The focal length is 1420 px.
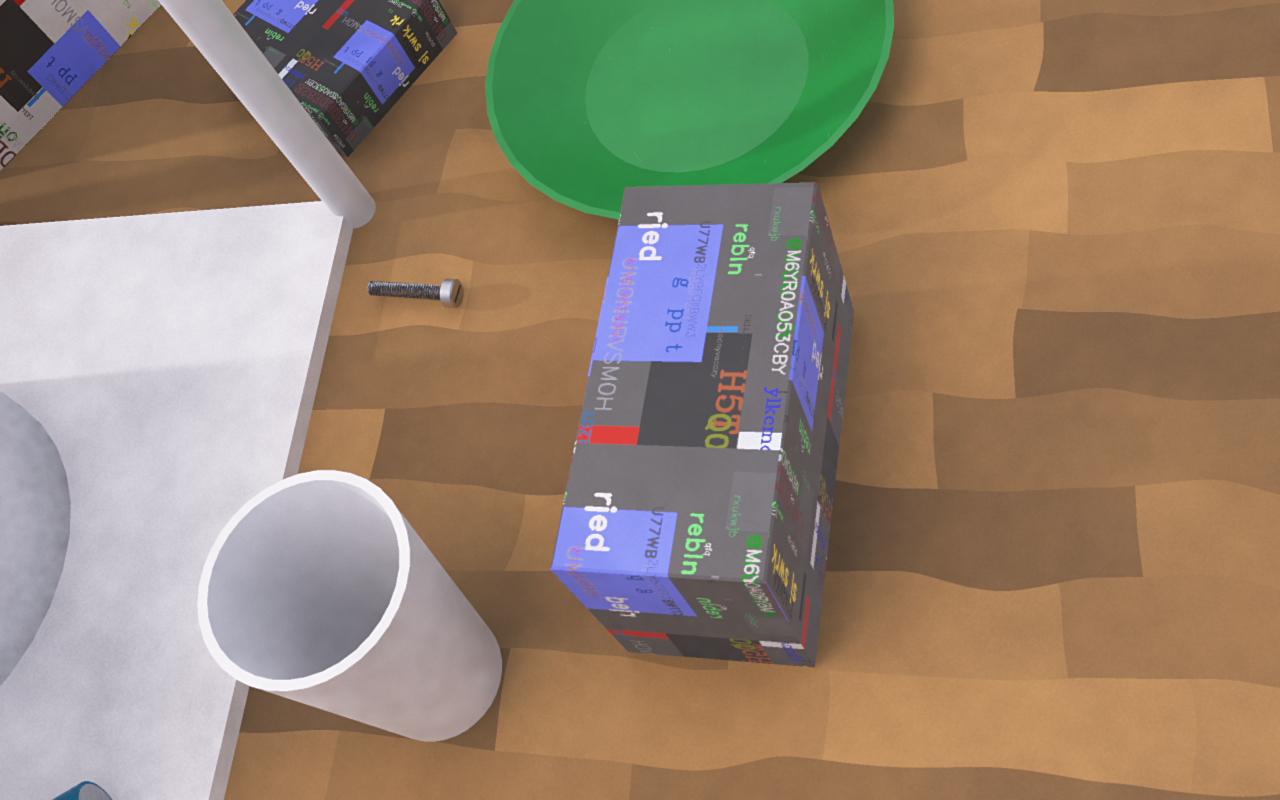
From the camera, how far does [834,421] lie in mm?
474

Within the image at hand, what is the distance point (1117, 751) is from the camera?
1.366ft

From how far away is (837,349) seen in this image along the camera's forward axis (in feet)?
1.56

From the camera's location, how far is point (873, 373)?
493 millimetres

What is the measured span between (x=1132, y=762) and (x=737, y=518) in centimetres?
13.9

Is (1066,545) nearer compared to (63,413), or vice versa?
(1066,545)

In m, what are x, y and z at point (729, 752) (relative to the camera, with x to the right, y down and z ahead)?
(0.028, 0.111, 0.447)

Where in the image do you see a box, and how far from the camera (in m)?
(711, 425), 0.408 m

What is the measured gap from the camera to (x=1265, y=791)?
401mm

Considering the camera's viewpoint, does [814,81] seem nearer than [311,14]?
Yes

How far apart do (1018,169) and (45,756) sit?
40.8 centimetres

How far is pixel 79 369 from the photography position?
583 millimetres

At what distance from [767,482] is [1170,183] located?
0.20 meters

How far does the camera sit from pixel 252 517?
1.376 feet

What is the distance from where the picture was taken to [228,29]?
490mm

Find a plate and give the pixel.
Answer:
(677, 90)

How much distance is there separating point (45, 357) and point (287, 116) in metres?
0.16

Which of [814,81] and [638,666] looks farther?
[814,81]

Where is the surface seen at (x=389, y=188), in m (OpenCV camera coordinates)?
(-0.105, -0.089, 0.594)
